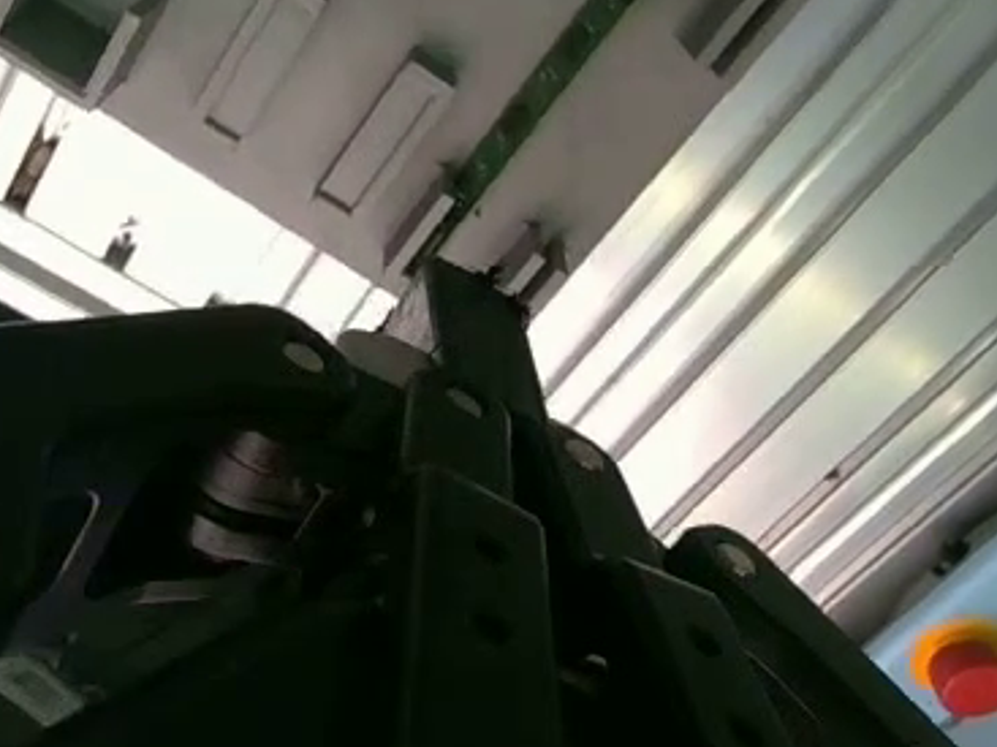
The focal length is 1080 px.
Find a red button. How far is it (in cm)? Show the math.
Location: (971, 675)
Edge pixels: (965, 643), (984, 717)
Size in pixels = sqrt((984 - 965)**2 + (717 - 643)**2) = 76 px
Real size ~ 3.0 cm
Depth = focal length * real size / size in pixels = 1080 * 3.0 / 76 = 42.6 cm
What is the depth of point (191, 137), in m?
0.356
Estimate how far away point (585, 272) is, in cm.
38.4
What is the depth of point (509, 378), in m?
0.142
